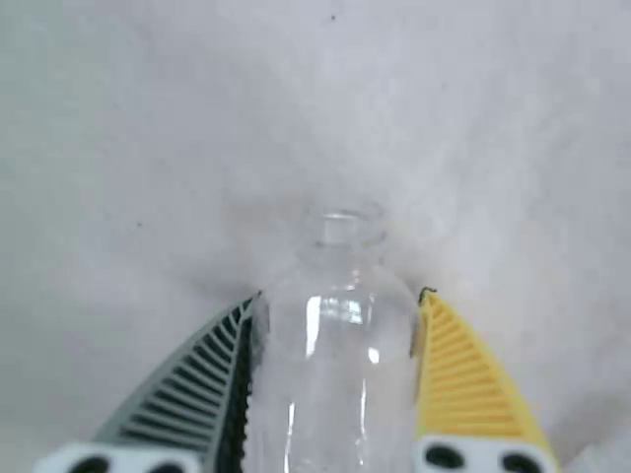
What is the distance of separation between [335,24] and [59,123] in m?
0.069

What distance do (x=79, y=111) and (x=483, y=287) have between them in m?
0.114

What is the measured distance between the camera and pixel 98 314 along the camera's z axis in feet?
0.434

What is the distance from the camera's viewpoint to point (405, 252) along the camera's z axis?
124 millimetres

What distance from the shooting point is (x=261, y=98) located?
0.346 ft

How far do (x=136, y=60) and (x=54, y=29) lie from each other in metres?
0.018

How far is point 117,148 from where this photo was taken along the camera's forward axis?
4.34 inches

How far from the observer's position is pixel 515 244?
12.1 centimetres

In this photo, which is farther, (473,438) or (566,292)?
(566,292)

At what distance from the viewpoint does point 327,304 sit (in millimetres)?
134

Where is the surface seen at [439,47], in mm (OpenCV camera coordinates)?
(30, -41, 101)

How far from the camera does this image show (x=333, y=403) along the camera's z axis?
13.4 centimetres

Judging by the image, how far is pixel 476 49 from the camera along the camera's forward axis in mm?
101

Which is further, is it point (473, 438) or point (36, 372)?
point (36, 372)

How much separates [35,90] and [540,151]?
12.1 cm

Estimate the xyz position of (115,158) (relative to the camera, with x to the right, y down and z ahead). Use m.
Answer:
(-0.047, -0.018, 0.111)

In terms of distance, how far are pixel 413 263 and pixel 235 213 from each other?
5.2cm

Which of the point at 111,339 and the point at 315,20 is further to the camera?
the point at 111,339

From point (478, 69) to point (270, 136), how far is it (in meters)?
0.050

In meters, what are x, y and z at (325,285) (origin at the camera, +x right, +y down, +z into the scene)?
(0.006, 0.016, 0.135)

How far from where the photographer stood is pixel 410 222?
0.119 m
